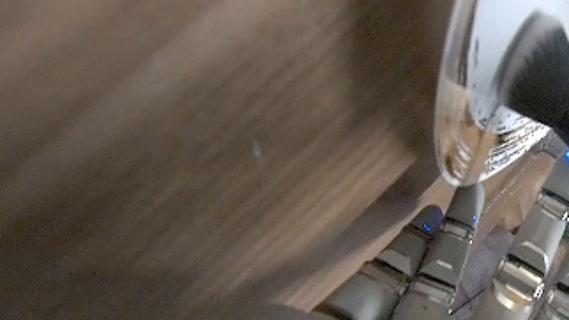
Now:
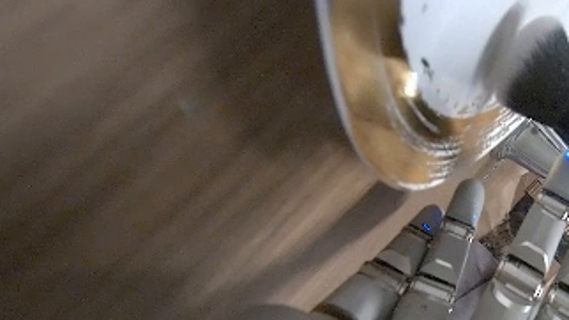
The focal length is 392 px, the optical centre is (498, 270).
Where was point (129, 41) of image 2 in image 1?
[361, 78]
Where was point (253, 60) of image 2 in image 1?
[404, 84]
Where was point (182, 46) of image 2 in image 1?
[379, 79]
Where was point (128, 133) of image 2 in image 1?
[343, 127]
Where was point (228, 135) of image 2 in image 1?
[380, 129]
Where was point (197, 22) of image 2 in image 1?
[388, 65]
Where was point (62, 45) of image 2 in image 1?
[340, 82]
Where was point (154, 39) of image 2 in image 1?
[370, 76]
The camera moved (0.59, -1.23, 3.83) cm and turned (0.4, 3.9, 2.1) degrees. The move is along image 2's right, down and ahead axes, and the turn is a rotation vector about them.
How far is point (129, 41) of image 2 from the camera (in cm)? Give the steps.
Match in image 1: (361, 78)
Lens distortion: small, but non-square pixels can throw off triangulation
Estimated depth ~ 4.6 cm
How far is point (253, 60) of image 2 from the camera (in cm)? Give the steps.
Match in image 1: (404, 84)
Lens distortion: small, but non-square pixels can throw off triangulation
Estimated depth ~ 6.2 cm
